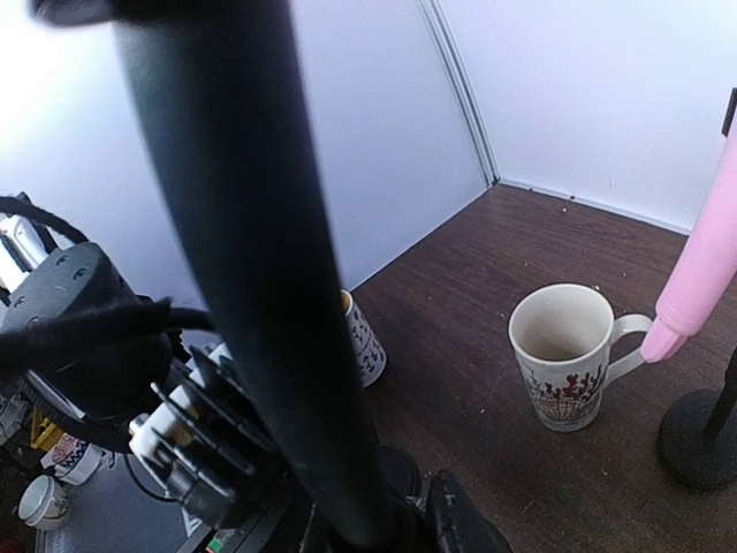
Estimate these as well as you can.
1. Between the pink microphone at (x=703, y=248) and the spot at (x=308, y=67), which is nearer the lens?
The pink microphone at (x=703, y=248).
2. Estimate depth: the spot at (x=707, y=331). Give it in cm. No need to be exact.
35 cm.
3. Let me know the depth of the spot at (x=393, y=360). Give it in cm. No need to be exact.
54 cm.
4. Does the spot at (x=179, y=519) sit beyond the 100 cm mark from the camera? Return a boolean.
False
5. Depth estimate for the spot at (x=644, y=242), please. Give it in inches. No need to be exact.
20 in.
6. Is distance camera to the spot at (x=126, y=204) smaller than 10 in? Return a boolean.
False
